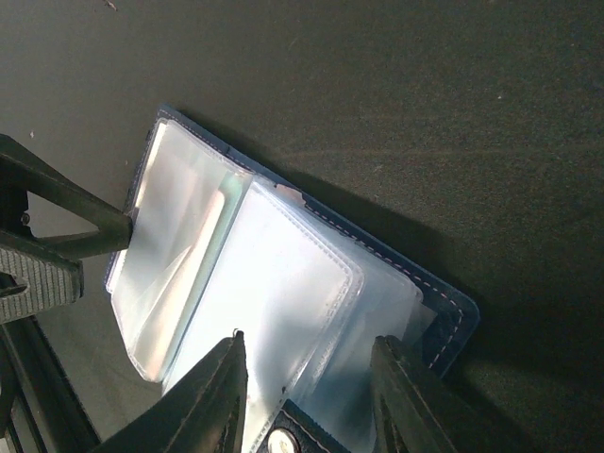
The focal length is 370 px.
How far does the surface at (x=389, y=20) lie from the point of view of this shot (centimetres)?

10.9 cm

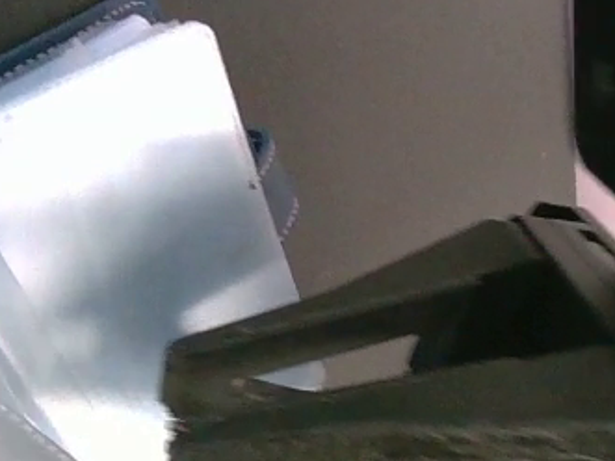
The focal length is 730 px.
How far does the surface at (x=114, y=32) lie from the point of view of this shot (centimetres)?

15.4 cm

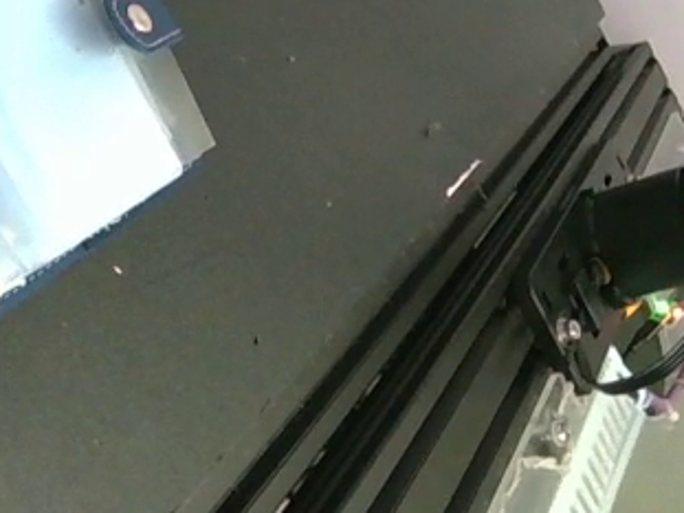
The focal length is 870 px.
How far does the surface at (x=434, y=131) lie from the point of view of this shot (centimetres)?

41.5 cm

